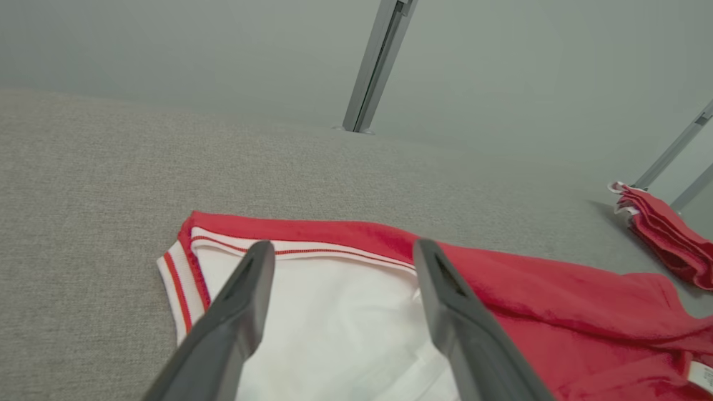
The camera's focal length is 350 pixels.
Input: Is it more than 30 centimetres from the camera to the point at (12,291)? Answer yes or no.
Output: no
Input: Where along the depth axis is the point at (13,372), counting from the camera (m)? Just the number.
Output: 0.143
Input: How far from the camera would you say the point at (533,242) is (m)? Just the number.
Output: 0.342
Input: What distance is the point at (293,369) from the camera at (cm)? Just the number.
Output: 17.0
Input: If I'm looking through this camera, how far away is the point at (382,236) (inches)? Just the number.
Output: 9.9
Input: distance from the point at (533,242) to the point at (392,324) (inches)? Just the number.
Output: 8.2
